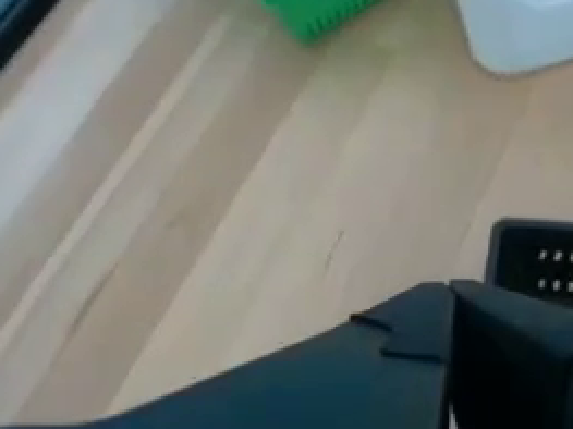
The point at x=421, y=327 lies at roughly 8.0 cm from the camera.
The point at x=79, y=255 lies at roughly 47.1 cm from the camera.
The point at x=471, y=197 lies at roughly 41.2 cm from the camera.
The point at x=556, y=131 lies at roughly 41.4 cm from the camera.
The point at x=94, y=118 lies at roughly 53.1 cm from the camera.
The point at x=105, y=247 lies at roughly 46.9 cm from the camera.
